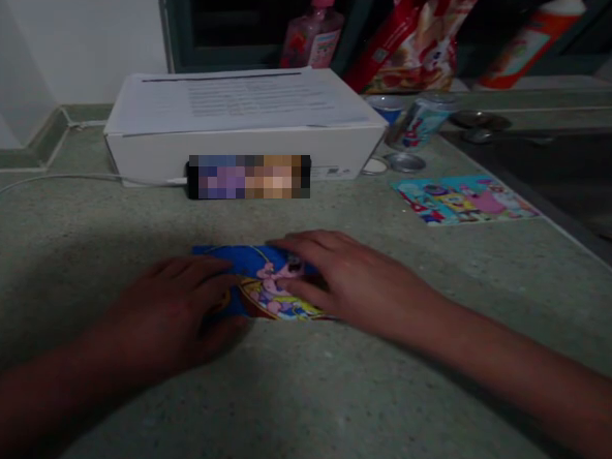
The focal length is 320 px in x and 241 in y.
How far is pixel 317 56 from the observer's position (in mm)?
520

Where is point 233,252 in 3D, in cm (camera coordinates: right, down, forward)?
(-8.2, 3.6, 37.7)

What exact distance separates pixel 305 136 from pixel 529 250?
0.997 feet

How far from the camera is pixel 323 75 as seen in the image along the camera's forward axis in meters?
0.493

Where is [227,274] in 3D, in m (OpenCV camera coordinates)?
(-0.081, 0.063, 0.346)

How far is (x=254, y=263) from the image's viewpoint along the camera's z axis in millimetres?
374

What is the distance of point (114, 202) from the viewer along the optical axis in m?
0.389

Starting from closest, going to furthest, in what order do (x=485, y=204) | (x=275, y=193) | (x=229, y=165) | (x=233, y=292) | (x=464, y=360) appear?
(x=464, y=360) → (x=233, y=292) → (x=229, y=165) → (x=275, y=193) → (x=485, y=204)

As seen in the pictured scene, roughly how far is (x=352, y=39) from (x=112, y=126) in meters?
0.563

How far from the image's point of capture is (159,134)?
1.090ft

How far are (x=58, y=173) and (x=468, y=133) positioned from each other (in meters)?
0.696

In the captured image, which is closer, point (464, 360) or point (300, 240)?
point (464, 360)

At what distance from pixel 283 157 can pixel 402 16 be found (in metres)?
0.400

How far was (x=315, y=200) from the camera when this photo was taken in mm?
463

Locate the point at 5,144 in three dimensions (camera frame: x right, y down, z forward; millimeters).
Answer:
(-440, -155, 353)

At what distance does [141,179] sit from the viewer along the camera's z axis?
37.7cm

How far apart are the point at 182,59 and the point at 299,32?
0.768ft

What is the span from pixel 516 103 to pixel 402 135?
0.313 m

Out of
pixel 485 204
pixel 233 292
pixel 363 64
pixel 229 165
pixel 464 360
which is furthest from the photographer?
pixel 363 64

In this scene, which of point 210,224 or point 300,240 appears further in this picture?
point 210,224

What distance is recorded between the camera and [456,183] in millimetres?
546

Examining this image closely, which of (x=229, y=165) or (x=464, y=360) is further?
(x=229, y=165)

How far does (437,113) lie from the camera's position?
20.49 inches
